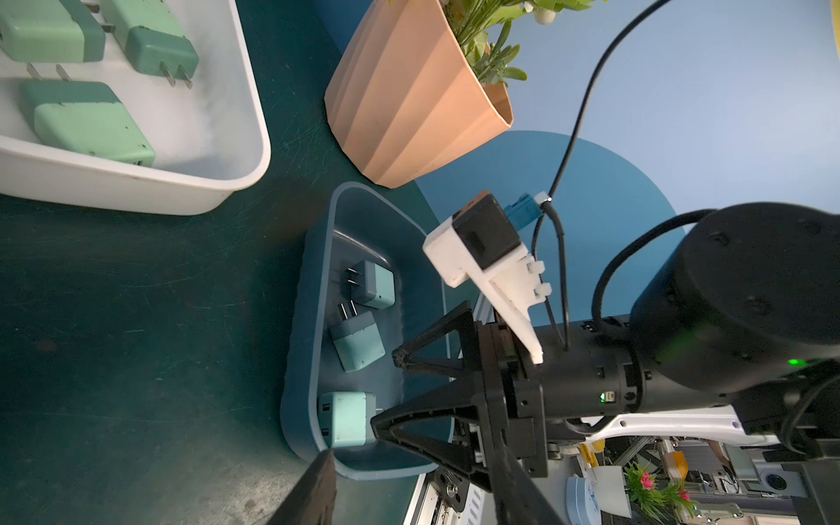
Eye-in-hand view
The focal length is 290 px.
**Question:** Which direction, right or left, would a camera pan that heads away from the white bin at (202,126)?
[A] left
[B] right
**Answer:** B

**Question:** If the white bin at (202,126) slid sideways at a constant speed, which way, right or left, would get it out of the photo sooner?
[A] right
[B] left
**Answer:** B

